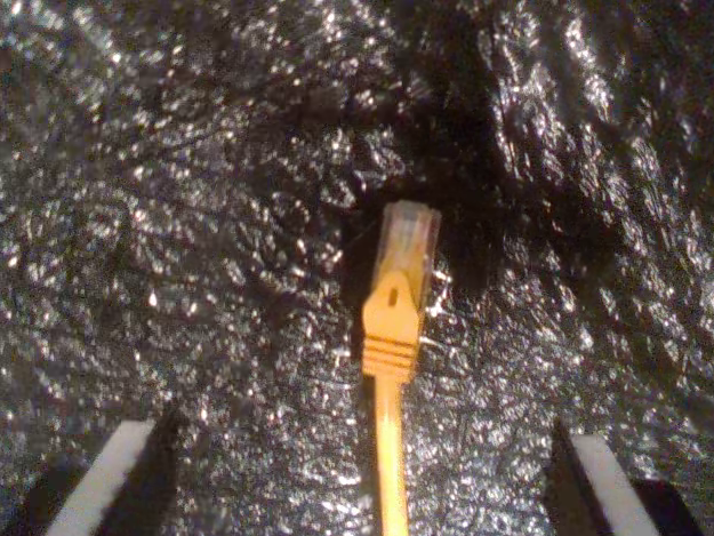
In the comparison between pixel column 419, row 265 and pixel column 336, row 413, the closer to the camera is pixel column 419, row 265.
In the real scene, pixel column 434, row 34 and the black padded mat at column 166, row 224 are separated by 3 inches, point to point.
distance from pixel column 26, row 392 to pixel column 419, row 265 is roughly 4 inches
